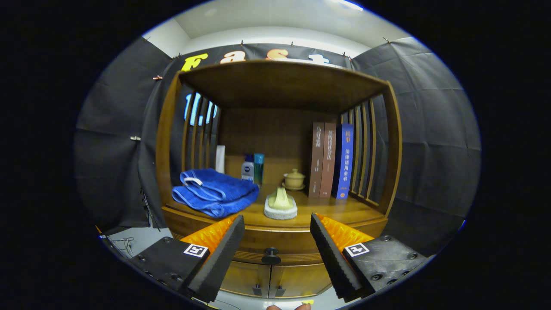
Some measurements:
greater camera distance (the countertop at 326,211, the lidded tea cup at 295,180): the lidded tea cup
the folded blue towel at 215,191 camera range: 28.3 cm
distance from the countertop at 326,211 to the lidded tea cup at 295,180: 19.2 cm
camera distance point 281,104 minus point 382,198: 24.7 cm
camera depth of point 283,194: 30.0 cm
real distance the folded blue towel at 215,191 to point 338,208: 30.6 cm
